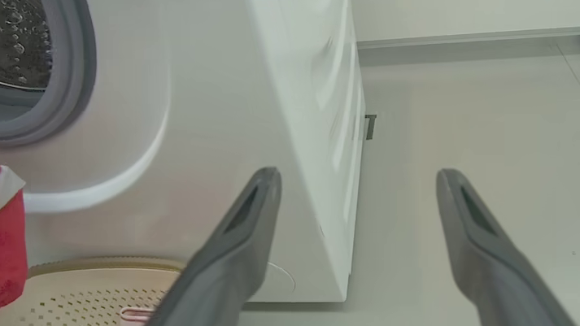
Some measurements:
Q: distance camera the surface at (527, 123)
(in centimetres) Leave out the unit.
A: 68.0
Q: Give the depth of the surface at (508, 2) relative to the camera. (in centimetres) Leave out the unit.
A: 76.0
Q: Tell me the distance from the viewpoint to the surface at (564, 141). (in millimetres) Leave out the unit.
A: 621
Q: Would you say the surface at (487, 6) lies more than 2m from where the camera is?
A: no
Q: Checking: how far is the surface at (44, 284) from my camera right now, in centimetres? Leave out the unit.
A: 48.4
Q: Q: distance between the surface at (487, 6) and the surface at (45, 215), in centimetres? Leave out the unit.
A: 82.4
